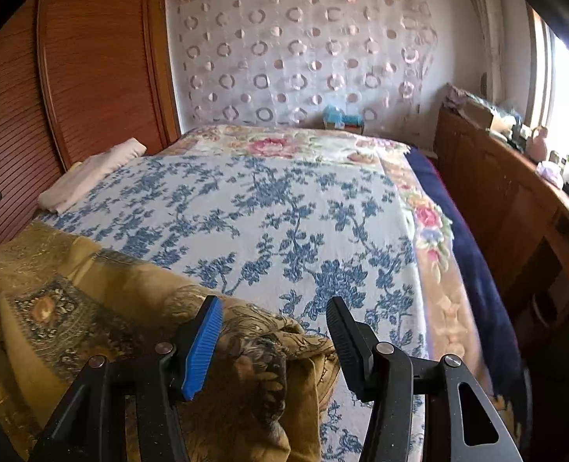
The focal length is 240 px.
1. Where in the image can you see the bed? Write NOT_FOUND for anything that's not in the picture.
276,217
2. Tell me whether the spot at 164,286 is closer to the camera than the spot at 341,280.
yes
3. camera to the spot at 72,175 longer than camera to the spot at 156,220?
yes
